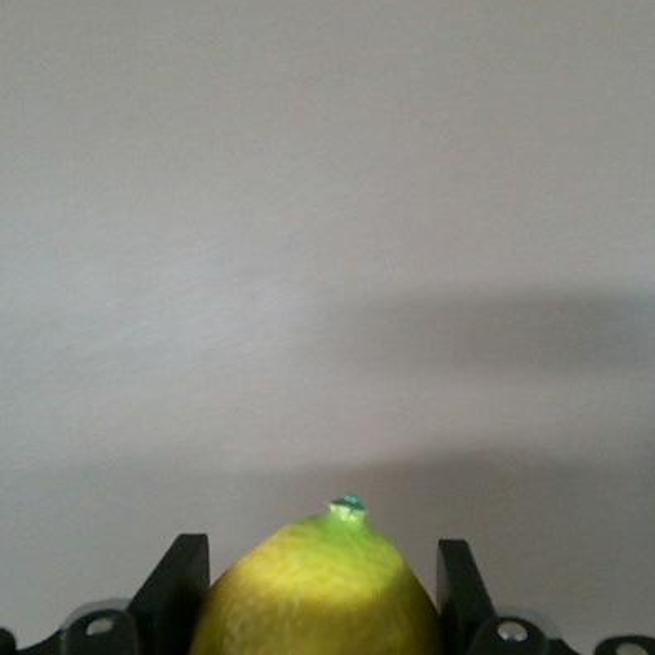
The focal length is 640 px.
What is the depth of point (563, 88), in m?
0.244
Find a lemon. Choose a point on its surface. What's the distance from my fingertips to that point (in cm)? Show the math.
Where the fingertips would meet: at (322, 586), depth ≈ 16.4 cm
Lemon: at (318, 639), depth ≈ 11.7 cm
Forward = object depth − fingertip depth = 11.7 − 16.4 = -4.7 cm
Right of the fingertips ≈ 0.2 cm
Down from the fingertips ≈ -0.8 cm
Straight-line distance = √(forward² + right² + down²) = √((-4.7)² + 0.2² + (-0.8)²) = 4.8 cm
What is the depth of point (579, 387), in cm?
24.8
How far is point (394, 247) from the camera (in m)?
0.248
